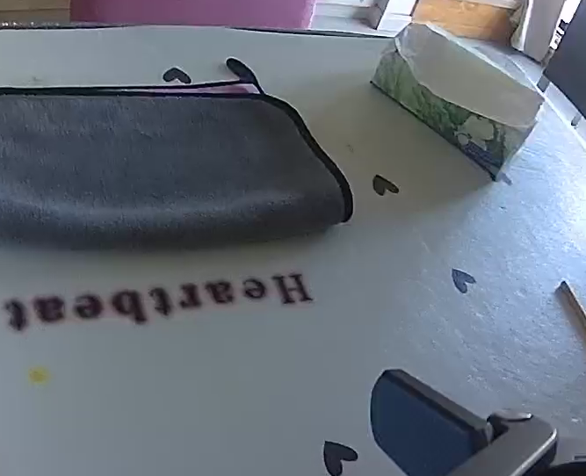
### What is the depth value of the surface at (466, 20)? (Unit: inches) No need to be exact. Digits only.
102

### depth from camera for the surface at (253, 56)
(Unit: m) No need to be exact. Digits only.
0.68

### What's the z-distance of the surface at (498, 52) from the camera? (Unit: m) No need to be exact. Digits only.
2.63

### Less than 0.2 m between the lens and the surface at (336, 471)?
No.

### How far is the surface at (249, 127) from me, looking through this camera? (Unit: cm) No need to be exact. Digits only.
58

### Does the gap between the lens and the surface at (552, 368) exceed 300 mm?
Yes.

